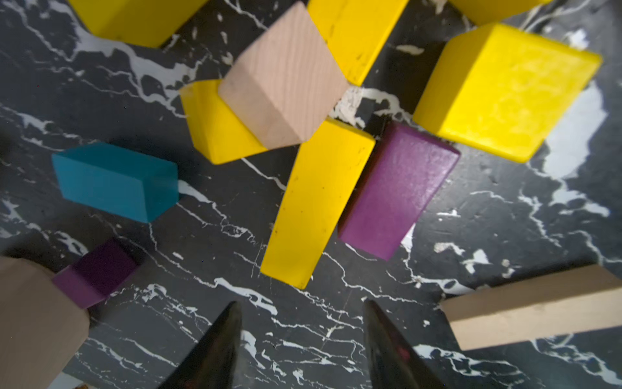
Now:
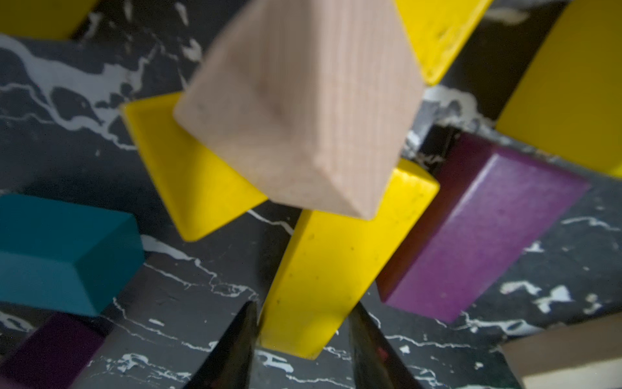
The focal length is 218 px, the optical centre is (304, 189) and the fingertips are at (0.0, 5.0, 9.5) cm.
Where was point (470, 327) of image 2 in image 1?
[414, 282]
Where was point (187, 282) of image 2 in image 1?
[205, 221]
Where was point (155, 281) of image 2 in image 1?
[181, 219]
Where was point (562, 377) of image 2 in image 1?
[480, 325]
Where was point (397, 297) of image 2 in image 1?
[348, 233]
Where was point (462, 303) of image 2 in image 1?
[393, 243]
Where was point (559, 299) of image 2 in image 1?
[481, 261]
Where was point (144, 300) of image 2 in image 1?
[172, 235]
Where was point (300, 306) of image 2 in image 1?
[291, 236]
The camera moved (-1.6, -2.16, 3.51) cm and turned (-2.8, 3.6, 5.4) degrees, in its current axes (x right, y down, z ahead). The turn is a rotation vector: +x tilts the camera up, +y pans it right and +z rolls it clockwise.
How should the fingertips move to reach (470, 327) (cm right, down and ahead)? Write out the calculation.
In image 1: (414, 282)
Lens distortion: small
With the camera's turn undone = (414, 282) rotated by (2.8, -3.6, -5.4) degrees = (403, 258)
Parallax in y = 258 - 327 = -69 px
Pixels from centre = 258 - 189 = 69 px
Depth = (focal length * move down - pixels from centre * move ahead) / parallax = (218 * (-2.16) - 69 * 3.51) / (-69) = (-470.88 - 242.19) / (-69) = -713.07 / (-69) = 10.3 cm
Right of the camera: about 7.9 cm
Down from the camera: about 6.1 cm
Offset = (right, down, depth) - fingertips = (7.9, 6.1, 10.3) - (0.0, 5.0, 9.5) = (7.9, 1.1, 0.8) cm
Is that point where the fingertips would close? no
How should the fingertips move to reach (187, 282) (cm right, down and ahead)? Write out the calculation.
In image 1: (205, 221)
Lens distortion: small
With the camera's turn undone = (205, 221) rotated by (2.8, -3.6, -5.4) degrees = (192, 221)
Parallax in y = 221 - 282 = -61 px
Pixels from centre = 221 - 189 = 32 px
Depth = (focal length * move down - pixels from centre * move ahead) / parallax = (218 * (-2.16) - 32 * 3.51) / (-61) = (-470.88 - 112.32) / (-61) = -583.2 / (-61) = 9.6 cm
Right of the camera: about -5.1 cm
Down from the camera: about 3.8 cm
Offset = (right, down, depth) - fingertips = (-5.1, 3.8, 9.6) - (0.0, 5.0, 9.5) = (-5.1, -1.2, 0.1) cm
Is that point where the fingertips would close? no
